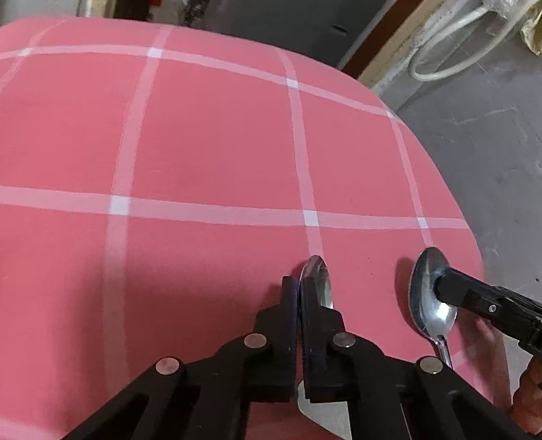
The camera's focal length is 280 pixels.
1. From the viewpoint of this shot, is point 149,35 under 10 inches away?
yes
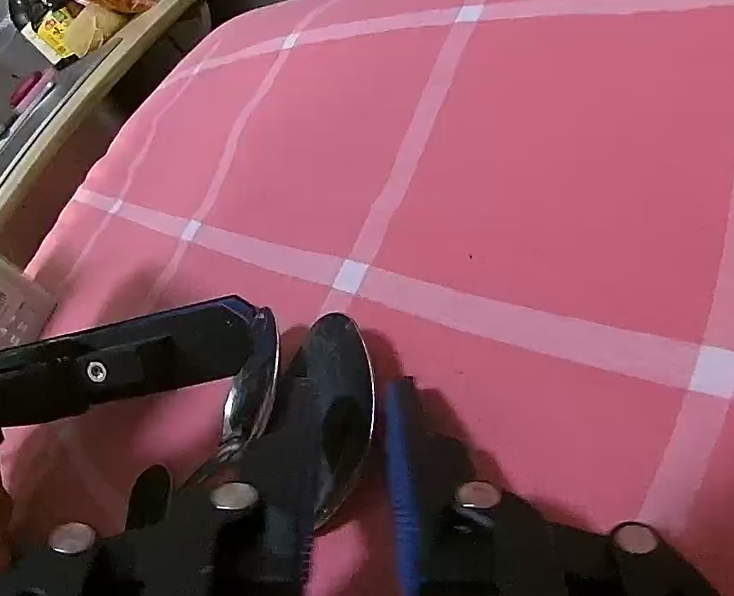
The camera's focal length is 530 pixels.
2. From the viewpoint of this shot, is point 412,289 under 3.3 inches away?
no
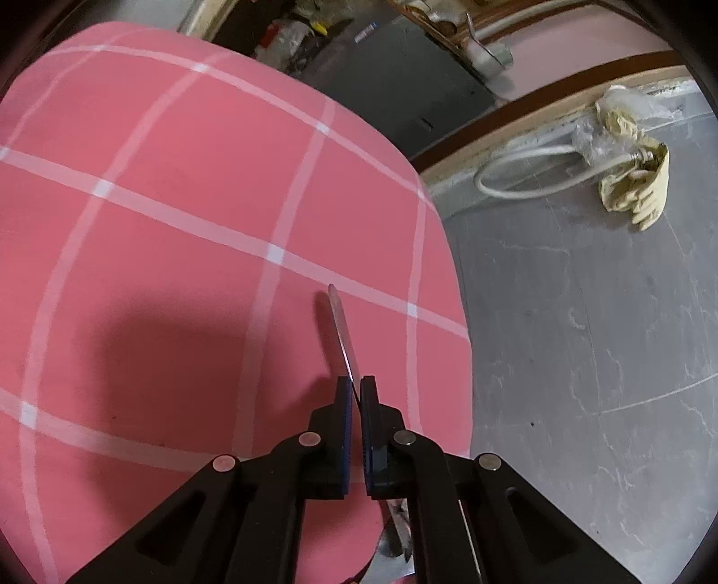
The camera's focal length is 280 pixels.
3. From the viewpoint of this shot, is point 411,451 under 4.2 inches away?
yes
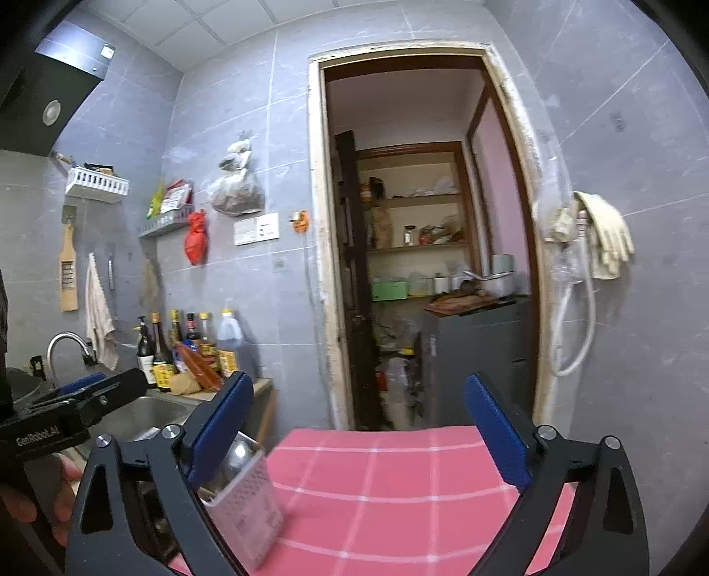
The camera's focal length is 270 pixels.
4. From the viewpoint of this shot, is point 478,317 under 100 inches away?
yes
